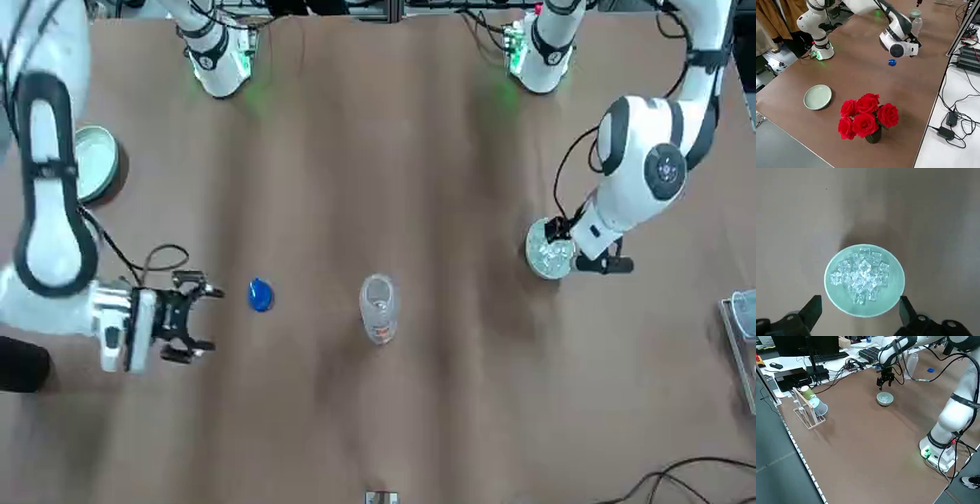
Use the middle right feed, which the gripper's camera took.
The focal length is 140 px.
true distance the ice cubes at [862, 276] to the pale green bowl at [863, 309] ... 6.6 cm
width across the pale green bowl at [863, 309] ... 13.6 cm
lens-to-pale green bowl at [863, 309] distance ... 26.3 cm
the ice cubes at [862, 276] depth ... 25.9 cm
